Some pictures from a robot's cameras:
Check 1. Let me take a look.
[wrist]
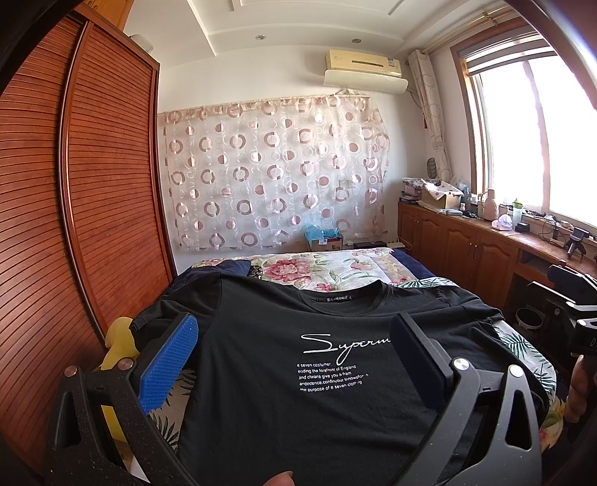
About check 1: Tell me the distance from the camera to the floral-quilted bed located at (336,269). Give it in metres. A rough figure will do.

Around 1.3 metres

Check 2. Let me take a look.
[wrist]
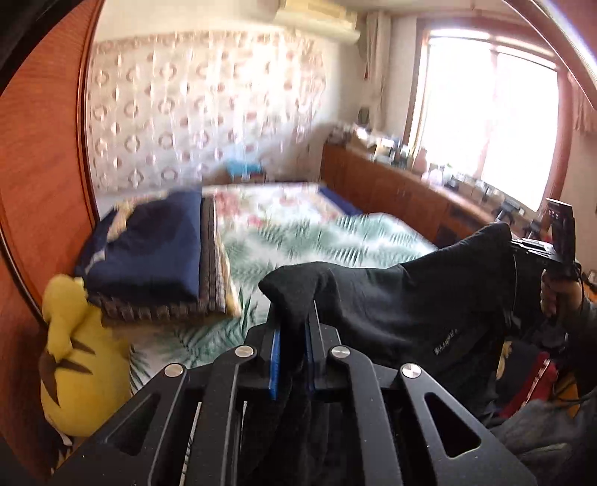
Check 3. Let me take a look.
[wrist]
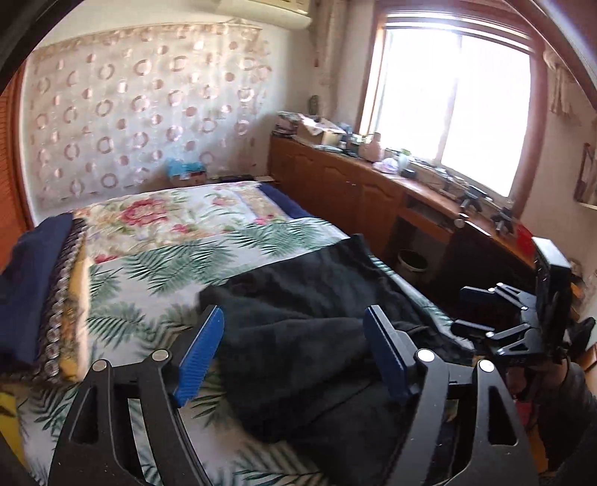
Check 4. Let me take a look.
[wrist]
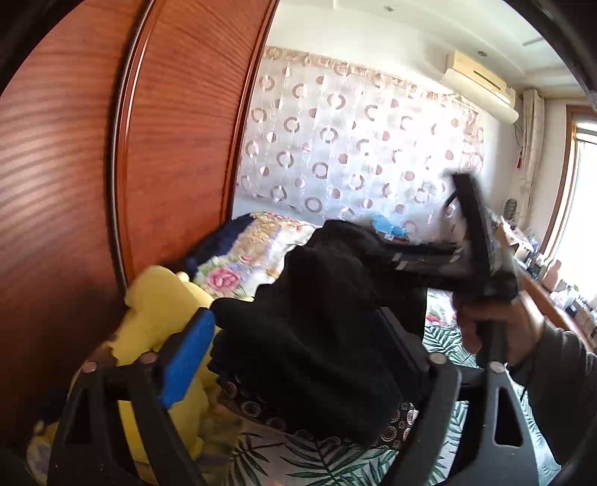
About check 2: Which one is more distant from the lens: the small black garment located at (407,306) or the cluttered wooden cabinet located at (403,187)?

The cluttered wooden cabinet

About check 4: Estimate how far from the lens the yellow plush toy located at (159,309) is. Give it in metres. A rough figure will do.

Around 0.3 metres

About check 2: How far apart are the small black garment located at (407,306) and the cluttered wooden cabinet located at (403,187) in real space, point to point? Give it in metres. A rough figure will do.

Around 1.5 metres

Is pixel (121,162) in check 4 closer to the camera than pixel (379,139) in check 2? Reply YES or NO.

YES

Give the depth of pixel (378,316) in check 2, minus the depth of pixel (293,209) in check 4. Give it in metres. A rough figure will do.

-1.8 metres

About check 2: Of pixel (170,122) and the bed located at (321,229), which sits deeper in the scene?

Pixel (170,122)

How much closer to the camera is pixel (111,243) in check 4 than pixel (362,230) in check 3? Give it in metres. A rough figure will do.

1.0 metres

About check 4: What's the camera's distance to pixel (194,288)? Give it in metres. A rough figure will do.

Around 0.5 metres

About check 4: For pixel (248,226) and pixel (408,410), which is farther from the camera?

Pixel (248,226)

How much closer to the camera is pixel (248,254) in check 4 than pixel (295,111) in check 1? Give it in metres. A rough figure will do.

0.9 metres

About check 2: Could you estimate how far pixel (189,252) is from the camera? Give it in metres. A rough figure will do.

Around 0.3 metres

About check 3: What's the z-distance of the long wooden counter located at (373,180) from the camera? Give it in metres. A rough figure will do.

Around 1.3 metres

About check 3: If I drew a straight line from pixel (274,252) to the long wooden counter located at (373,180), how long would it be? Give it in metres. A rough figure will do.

Around 1.1 metres

